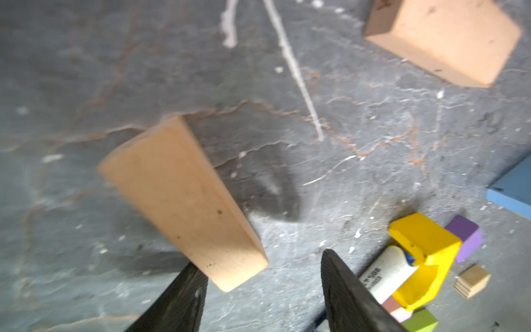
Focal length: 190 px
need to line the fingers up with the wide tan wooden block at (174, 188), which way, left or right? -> left
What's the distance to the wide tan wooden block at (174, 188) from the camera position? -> 6 centimetres
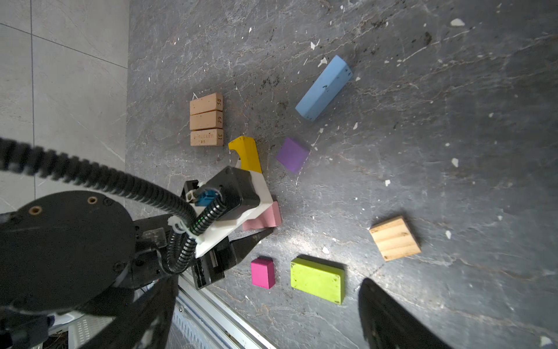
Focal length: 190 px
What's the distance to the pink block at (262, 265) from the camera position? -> 26 centimetres
